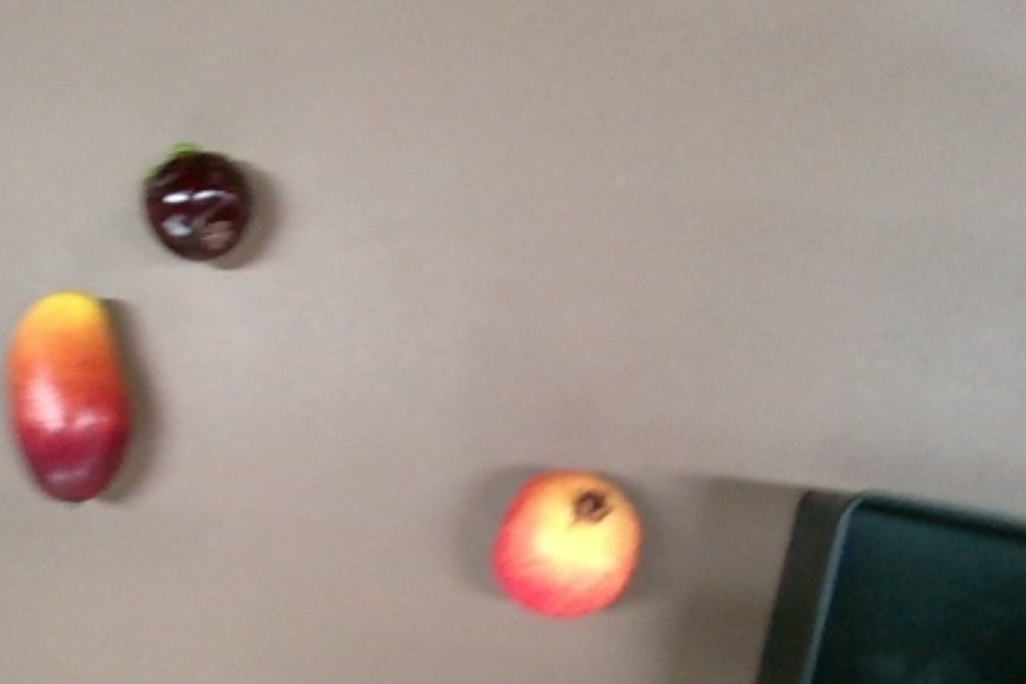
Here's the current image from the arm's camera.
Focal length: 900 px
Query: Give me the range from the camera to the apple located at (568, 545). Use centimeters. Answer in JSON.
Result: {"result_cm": 44.9}
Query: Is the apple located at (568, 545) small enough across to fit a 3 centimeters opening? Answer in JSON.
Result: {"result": false}
